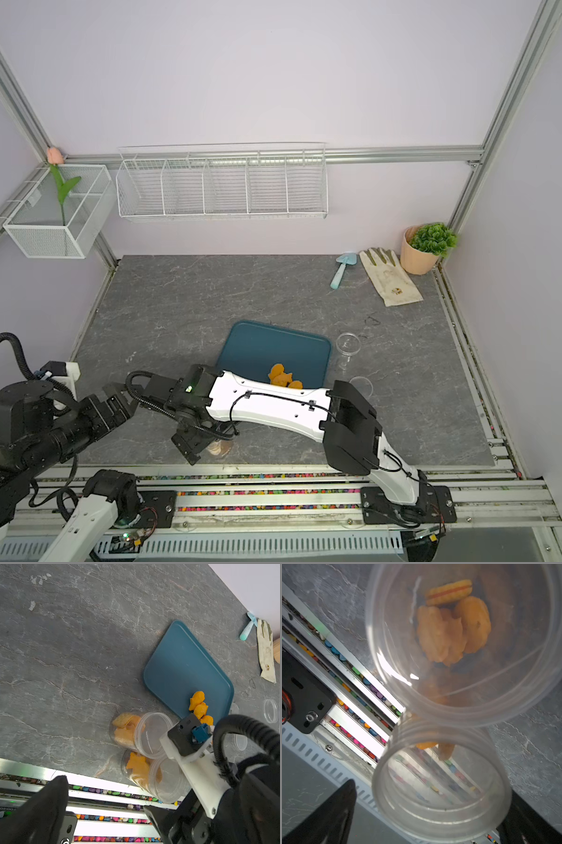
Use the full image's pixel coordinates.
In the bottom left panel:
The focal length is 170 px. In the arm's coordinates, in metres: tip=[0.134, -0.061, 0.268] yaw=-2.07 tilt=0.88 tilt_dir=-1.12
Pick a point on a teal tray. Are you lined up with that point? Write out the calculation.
Teal tray: pixel (181, 668)
Where the gripper would land if lowered straight down: (65, 745)
Gap right in the image ≈ 0.266 m
Gap up in the image ≈ 0.172 m
Image right, in the arm's axes = (cos(yaw), sin(yaw)) = (cos(-2.07), sin(-2.07)) = (-0.479, -0.878)
Image up, in the arm's axes = (-sin(yaw), cos(yaw)) = (0.878, -0.479)
Move = gap right × image right + gap up × image up = 0.266 × (-0.479, -0.878) + 0.172 × (0.878, -0.479) = (0.024, -0.316) m
New position = tip + move = (0.134, -0.061) + (0.024, -0.316) = (0.158, -0.377) m
Length of the move = √(0.024² + (-0.316)²) = 0.317 m
Lined up (within 0.02 m)? 0.317 ≥ 0.02, so no
